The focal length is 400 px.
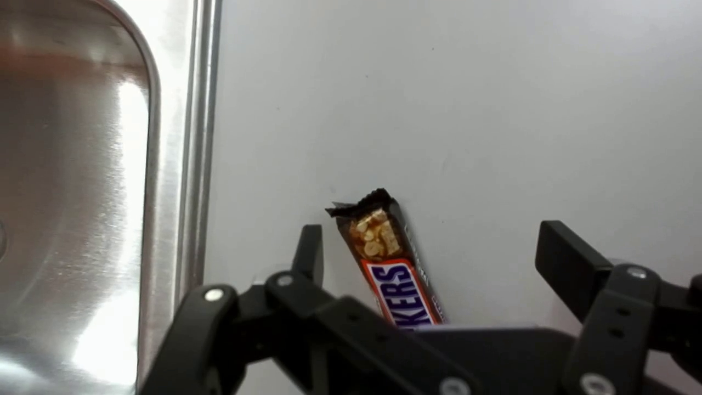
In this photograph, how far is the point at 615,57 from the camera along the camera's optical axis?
0.689 feet

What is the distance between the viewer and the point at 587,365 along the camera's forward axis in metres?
0.073

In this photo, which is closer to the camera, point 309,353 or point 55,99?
point 309,353

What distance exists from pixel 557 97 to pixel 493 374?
7.02 inches

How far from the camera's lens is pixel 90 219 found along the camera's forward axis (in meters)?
0.232

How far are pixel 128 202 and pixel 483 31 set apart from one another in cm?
21.8

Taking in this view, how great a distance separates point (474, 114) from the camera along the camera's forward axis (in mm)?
215

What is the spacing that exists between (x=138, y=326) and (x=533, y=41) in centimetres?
27.1

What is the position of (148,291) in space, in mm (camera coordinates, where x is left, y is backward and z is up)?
(117, -228, -56)

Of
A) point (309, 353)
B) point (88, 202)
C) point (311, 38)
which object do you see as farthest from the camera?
point (88, 202)

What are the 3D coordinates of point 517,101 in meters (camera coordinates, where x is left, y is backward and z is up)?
(-0.087, -0.214, 0.049)

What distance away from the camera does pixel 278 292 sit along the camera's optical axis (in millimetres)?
107

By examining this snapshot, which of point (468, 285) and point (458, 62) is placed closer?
point (458, 62)

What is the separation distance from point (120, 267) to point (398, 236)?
16.6 centimetres

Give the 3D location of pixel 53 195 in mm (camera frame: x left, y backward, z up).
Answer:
(173, -230, -1)

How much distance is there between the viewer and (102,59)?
21.9 centimetres

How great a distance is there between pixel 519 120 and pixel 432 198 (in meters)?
0.062

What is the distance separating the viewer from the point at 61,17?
0.215 metres

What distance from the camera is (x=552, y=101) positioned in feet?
0.702

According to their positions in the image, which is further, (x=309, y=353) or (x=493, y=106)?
(x=493, y=106)

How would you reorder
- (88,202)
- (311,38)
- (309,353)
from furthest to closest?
(88,202)
(311,38)
(309,353)

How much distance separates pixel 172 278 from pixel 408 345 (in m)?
0.185

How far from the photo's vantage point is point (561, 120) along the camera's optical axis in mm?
215
